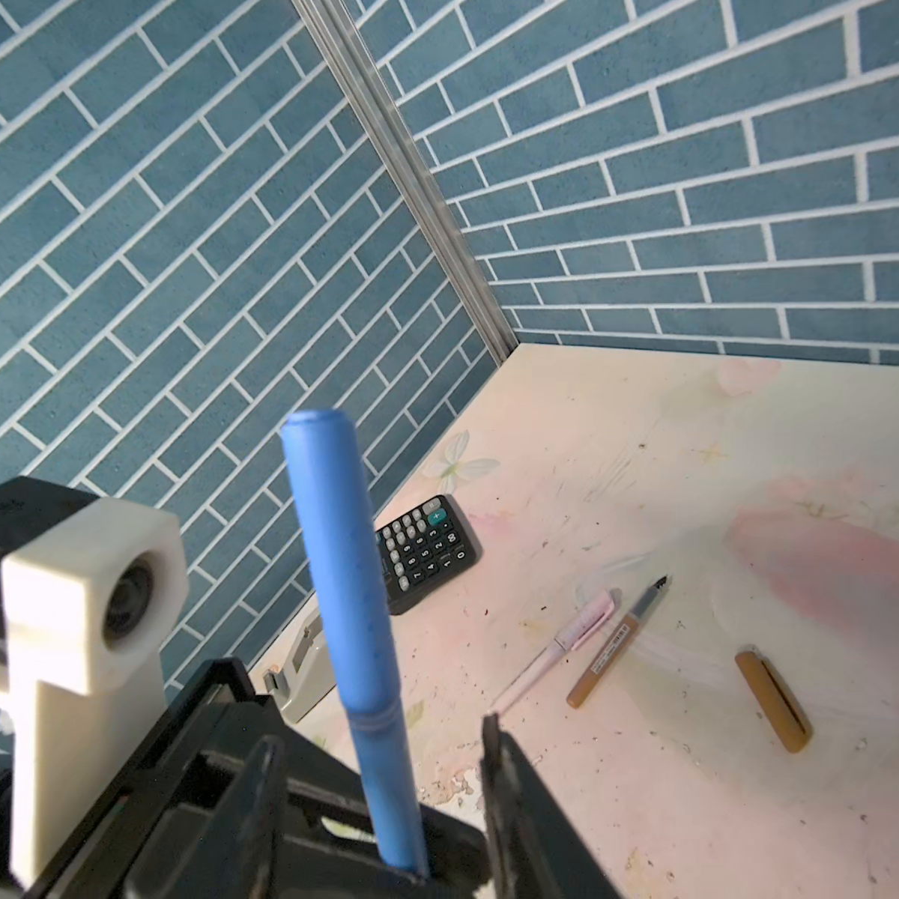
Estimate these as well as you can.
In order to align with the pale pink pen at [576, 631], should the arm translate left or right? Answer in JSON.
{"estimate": "right"}
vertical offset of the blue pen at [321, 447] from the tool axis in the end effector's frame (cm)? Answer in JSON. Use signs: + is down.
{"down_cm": -5.5}
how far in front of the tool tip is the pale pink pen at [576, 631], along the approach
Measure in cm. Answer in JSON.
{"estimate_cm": 25.4}
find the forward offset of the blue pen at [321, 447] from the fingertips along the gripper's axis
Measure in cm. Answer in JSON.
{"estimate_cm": 0.9}
